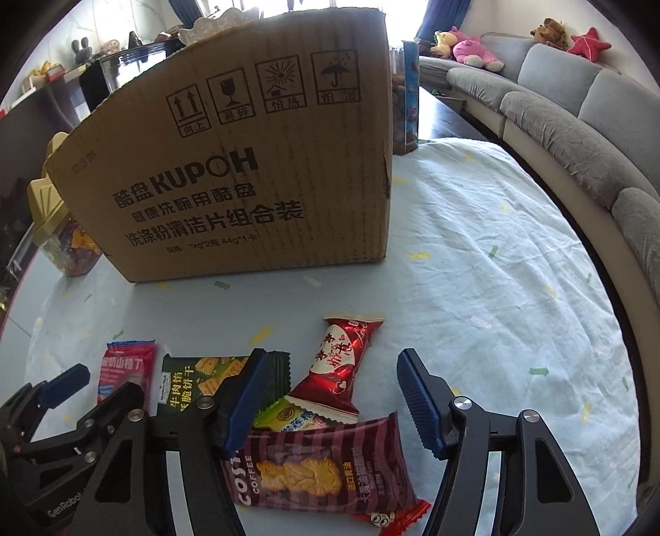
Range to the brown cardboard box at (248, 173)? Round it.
11 centimeters.

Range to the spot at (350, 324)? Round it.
13 centimeters.

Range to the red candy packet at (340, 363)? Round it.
12 centimeters.

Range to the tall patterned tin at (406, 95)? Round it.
21 centimeters.

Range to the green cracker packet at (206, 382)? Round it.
12 centimeters.

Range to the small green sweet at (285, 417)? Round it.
11 centimeters.

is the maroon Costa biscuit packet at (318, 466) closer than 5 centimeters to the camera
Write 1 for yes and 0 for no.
0

